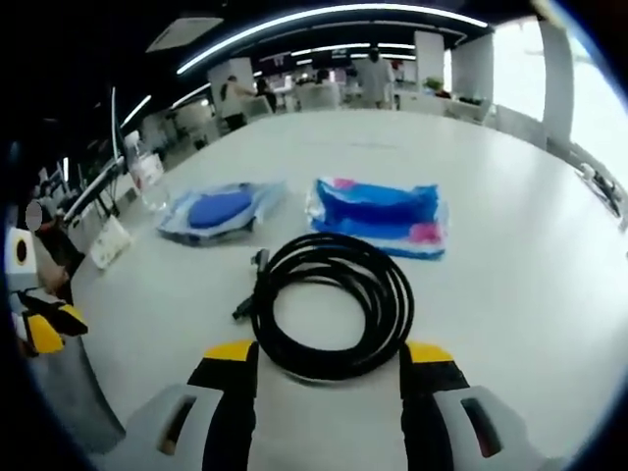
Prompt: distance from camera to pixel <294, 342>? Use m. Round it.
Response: 0.12

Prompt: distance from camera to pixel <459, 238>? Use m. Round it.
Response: 0.18

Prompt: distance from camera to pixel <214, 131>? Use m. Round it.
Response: 3.24

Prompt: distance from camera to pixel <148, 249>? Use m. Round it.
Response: 0.23

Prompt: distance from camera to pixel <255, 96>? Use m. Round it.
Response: 2.28

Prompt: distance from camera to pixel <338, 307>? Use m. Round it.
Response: 0.15

